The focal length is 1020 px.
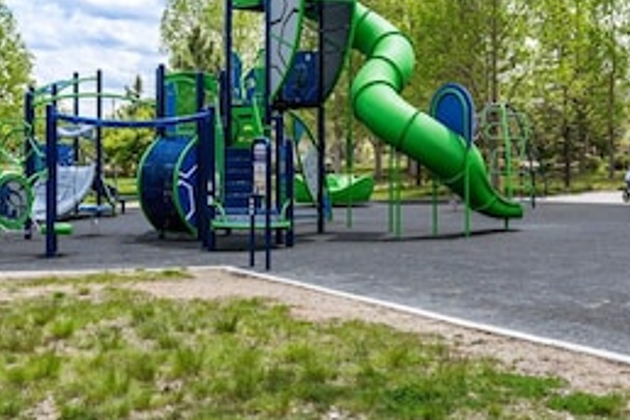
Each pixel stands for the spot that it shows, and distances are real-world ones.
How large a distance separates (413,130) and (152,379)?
1347cm

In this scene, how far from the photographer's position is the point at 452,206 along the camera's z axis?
31.7m

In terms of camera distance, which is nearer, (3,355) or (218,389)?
(218,389)

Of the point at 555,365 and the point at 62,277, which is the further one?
the point at 62,277

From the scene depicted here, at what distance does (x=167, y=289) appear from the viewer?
481 inches

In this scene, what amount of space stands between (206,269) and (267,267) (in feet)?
2.83

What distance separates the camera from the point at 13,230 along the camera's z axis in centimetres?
2218

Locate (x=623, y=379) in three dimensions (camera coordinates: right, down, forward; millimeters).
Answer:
(2238, 1226, 7340)

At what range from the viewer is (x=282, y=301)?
1118cm

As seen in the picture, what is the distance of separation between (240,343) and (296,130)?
1434cm

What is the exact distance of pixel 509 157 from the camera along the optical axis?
23.1 meters

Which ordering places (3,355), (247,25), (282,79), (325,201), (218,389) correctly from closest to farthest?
(218,389) < (3,355) < (282,79) < (325,201) < (247,25)

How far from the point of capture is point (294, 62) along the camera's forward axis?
1947 cm

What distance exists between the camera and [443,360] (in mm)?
7988

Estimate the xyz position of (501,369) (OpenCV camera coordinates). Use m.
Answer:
(1.40, 1.20, 7.64)

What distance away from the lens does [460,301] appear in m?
11.3

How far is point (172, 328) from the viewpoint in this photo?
9479 mm

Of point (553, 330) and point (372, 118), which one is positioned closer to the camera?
point (553, 330)

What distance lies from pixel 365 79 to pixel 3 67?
22.7 meters

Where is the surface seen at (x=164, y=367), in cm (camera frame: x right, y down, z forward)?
(-114, 119, 784)

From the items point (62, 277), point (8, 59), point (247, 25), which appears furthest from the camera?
point (247, 25)

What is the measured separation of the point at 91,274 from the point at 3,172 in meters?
8.41

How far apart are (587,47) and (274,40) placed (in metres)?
27.0
